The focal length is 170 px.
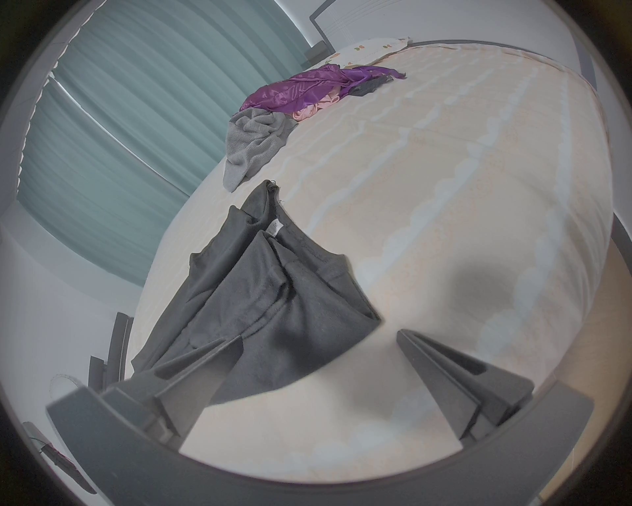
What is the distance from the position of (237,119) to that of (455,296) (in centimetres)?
47.9

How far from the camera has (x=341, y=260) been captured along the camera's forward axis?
122mm

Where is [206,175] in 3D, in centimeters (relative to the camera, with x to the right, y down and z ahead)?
(-100.4, -71.5, 132.3)

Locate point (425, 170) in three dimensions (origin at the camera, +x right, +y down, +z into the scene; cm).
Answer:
(9.1, -6.8, 11.8)

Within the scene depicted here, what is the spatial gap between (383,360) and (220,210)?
40.2cm

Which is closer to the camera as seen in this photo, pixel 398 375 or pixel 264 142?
pixel 398 375

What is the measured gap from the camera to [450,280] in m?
0.078

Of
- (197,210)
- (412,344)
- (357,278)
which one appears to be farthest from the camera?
(197,210)

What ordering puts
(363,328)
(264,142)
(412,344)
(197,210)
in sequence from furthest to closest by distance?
(197,210)
(264,142)
(363,328)
(412,344)

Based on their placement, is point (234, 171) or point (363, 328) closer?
point (363, 328)

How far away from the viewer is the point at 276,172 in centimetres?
27.1

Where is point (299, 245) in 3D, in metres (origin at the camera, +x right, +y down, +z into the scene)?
(-0.014, -0.007, 0.152)

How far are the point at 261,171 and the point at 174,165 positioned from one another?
1548mm

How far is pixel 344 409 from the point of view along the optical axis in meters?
0.076

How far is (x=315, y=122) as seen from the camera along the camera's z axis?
318 mm

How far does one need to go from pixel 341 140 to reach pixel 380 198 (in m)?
0.139

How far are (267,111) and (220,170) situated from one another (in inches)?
20.83

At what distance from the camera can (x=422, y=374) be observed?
0.060 metres

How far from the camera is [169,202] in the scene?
1317mm

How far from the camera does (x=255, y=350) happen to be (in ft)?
0.357

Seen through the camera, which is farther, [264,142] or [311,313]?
[264,142]

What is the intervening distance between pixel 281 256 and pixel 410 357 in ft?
0.380

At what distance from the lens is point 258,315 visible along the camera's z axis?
0.411ft
